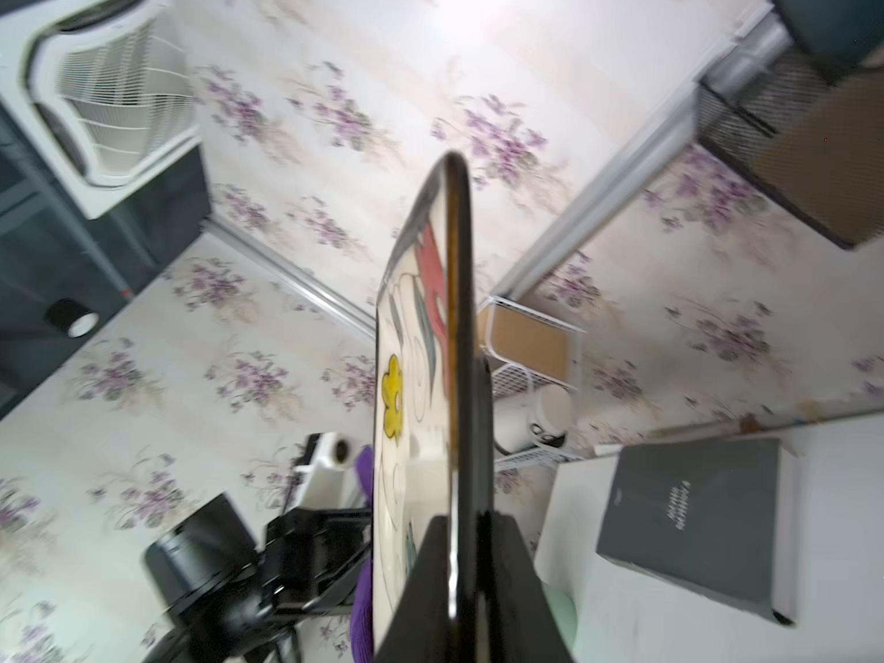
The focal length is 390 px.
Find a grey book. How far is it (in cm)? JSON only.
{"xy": [701, 502], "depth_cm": 50.3}
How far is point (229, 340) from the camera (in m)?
0.780
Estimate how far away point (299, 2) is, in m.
0.431
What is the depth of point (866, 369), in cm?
44.6
